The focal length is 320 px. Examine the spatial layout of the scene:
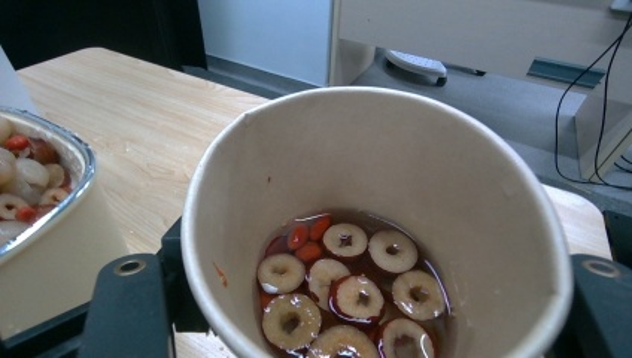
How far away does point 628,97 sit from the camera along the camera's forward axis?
107.3 cm

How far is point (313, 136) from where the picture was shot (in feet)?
0.358

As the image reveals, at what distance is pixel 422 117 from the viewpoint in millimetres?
95

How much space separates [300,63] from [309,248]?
1.617 metres

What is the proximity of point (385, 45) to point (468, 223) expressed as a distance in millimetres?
1437

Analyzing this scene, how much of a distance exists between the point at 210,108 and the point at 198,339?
312 mm

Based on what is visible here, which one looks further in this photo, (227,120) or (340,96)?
(227,120)

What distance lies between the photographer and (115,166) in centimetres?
34.8

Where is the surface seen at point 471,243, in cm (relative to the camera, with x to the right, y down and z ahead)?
(4.5, 1.8, 9.2)

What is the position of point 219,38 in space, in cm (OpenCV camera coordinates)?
(-51.5, -77.1, 175.4)

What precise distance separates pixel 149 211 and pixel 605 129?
152.3cm

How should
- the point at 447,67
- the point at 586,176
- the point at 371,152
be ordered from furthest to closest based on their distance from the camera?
the point at 447,67, the point at 586,176, the point at 371,152

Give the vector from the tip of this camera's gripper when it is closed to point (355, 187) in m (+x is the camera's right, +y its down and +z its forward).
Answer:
(0.007, -0.005, 0.017)

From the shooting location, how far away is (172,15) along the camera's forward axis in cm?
142.1

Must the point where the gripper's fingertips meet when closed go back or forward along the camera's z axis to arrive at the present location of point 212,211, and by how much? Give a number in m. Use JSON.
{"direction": "back", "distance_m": 0.032}

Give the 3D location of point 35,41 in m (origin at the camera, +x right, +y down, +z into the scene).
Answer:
(-1.047, -0.520, 1.205)

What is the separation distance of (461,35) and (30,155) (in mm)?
1361

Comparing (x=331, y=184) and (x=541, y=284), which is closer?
(x=541, y=284)

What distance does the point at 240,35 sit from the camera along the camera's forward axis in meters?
1.680

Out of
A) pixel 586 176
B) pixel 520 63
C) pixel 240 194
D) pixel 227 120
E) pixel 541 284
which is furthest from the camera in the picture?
pixel 586 176

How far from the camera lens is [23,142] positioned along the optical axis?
0.174 metres

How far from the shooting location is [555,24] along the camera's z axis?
105.5 cm

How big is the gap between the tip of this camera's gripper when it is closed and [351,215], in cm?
2.6

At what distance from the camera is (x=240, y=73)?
1824mm

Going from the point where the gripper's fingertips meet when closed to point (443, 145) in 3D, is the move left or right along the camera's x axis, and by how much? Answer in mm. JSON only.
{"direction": "right", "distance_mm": 29}

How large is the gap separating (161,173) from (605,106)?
1467mm

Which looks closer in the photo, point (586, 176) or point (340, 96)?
point (340, 96)
